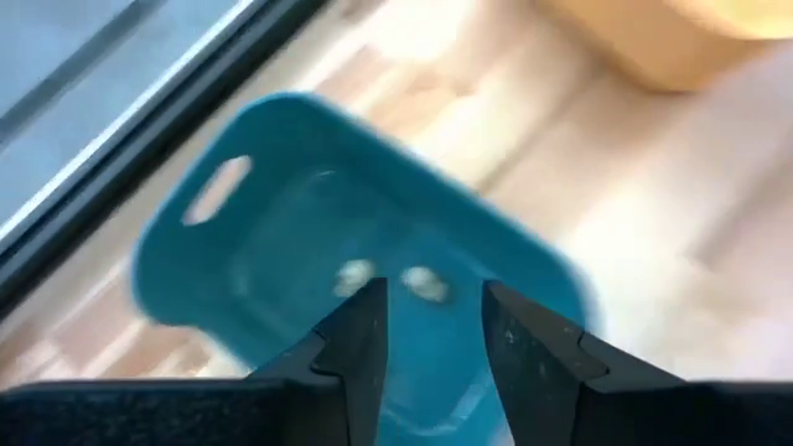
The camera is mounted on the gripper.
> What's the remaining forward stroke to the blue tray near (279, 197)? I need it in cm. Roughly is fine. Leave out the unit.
9
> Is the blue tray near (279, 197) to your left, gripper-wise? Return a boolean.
true
